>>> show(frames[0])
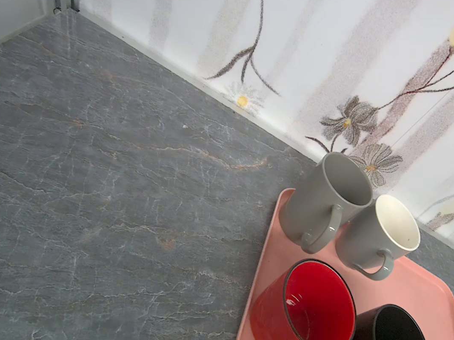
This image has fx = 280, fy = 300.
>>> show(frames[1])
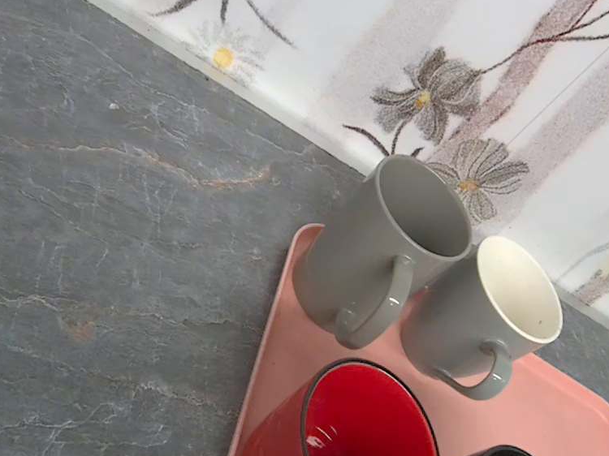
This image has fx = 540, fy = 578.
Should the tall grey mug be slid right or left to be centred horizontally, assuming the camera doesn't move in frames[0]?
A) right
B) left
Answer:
B) left
